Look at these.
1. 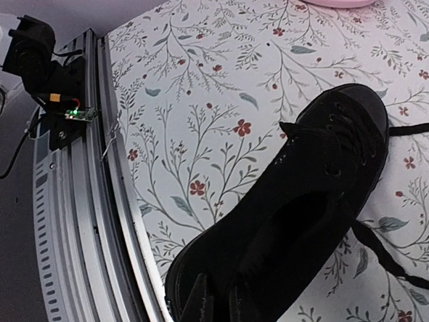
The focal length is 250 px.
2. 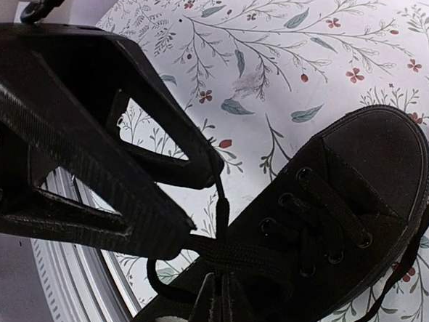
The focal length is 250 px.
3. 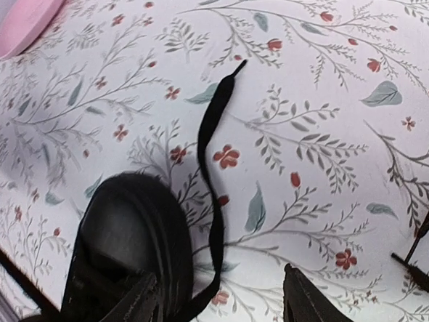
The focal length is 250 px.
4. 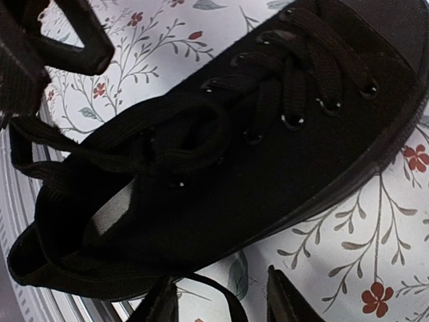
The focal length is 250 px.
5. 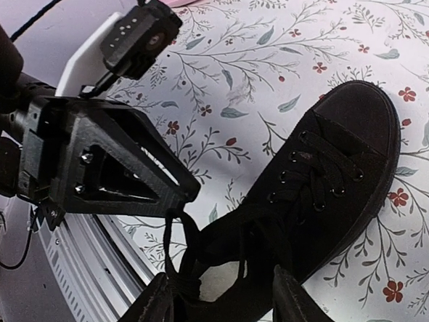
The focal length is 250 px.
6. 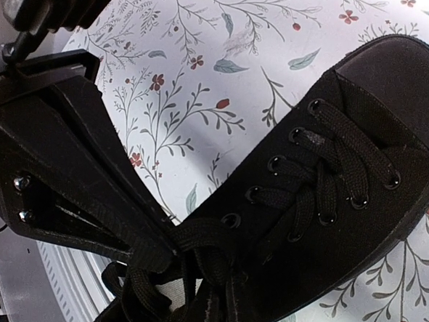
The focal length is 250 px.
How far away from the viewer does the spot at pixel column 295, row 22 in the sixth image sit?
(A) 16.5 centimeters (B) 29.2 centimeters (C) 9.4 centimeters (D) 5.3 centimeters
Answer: A
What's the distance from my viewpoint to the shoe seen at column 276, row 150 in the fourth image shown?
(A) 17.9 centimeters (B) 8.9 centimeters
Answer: B
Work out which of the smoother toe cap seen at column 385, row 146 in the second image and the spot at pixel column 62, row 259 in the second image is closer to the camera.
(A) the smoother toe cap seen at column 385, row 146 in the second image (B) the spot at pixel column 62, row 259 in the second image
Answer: A
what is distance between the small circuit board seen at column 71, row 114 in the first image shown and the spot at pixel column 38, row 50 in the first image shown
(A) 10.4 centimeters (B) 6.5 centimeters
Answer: A
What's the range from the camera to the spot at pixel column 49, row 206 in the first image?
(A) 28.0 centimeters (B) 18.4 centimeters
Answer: A
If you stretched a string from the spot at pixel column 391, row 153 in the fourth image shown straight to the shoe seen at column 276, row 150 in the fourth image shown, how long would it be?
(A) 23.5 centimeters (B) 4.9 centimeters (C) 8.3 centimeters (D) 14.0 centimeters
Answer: B
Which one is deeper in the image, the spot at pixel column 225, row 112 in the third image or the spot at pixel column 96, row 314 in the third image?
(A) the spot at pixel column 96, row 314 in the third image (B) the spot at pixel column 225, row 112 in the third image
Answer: B
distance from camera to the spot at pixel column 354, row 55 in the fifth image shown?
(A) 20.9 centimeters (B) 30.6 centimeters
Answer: A
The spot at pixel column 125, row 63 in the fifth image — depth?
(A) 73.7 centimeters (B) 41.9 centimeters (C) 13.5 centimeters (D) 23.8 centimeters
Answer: C
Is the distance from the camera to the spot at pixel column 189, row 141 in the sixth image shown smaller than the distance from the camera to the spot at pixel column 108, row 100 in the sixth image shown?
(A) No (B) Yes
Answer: B
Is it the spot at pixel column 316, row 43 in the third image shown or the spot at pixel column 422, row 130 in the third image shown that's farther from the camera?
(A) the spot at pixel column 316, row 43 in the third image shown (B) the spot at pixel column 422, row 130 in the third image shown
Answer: A
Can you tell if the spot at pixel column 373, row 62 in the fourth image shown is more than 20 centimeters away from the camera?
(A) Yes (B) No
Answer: B
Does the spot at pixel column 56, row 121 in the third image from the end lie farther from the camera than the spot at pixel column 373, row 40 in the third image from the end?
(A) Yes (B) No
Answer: A
